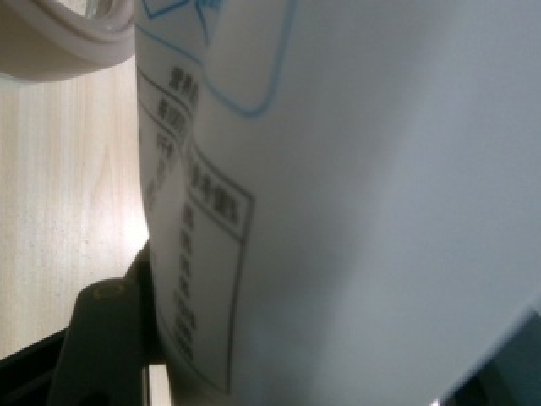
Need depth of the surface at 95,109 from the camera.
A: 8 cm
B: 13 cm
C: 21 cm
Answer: C
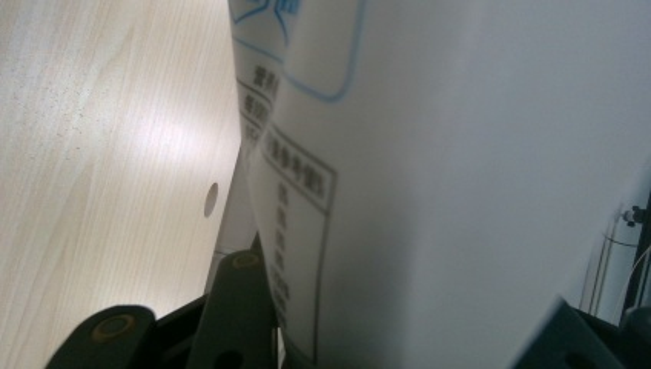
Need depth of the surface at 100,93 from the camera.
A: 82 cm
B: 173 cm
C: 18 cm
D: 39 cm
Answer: C
